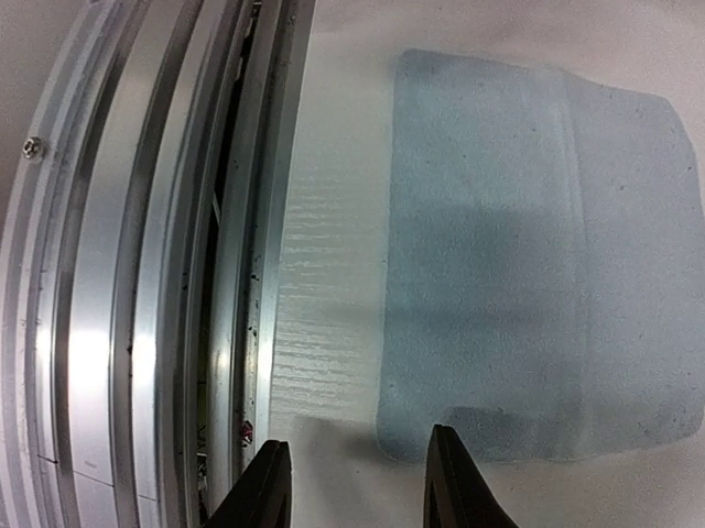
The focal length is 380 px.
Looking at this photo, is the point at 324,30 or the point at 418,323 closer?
the point at 418,323

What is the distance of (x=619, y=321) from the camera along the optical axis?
104 millimetres

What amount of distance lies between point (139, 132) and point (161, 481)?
120mm

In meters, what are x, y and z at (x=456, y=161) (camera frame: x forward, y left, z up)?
(0.118, -0.037, 0.034)

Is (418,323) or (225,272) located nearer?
(418,323)

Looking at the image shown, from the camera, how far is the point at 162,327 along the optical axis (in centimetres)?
10.7

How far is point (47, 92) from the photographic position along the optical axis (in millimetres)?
123

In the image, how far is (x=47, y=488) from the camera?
97mm

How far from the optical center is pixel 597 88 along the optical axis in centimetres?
11.9

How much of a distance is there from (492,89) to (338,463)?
0.138 meters

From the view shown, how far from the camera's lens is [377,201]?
0.118 meters

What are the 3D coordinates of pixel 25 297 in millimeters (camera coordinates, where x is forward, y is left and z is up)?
(108, 121, -12)

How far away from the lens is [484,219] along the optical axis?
0.374 ft

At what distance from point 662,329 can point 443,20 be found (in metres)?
0.146

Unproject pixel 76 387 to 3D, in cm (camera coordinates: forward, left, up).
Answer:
(10.3, 9.2, -4.2)

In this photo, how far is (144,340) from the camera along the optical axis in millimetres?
105

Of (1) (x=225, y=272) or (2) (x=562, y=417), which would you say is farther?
(1) (x=225, y=272)

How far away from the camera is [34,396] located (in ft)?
0.337

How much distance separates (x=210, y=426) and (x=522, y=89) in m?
0.170

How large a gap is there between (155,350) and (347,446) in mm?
66

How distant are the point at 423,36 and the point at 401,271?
93 millimetres
